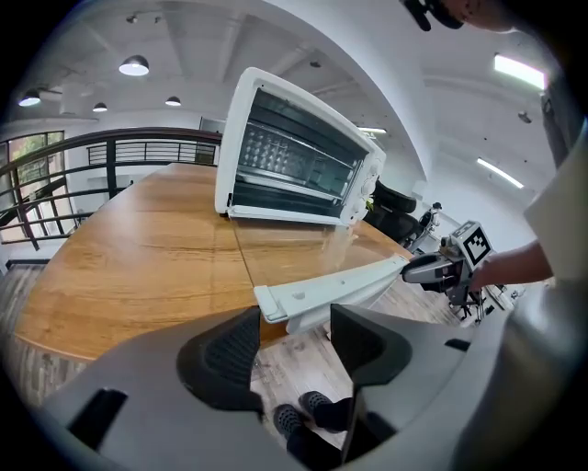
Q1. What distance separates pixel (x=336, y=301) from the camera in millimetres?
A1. approximately 111 millimeters

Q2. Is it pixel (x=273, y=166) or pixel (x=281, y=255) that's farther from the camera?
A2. pixel (x=273, y=166)

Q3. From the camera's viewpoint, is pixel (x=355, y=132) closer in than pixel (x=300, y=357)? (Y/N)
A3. Y

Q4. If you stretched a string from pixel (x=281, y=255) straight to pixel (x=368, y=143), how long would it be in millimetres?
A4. approximately 355 millimeters

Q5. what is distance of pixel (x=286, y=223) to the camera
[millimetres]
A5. approximately 335 millimeters

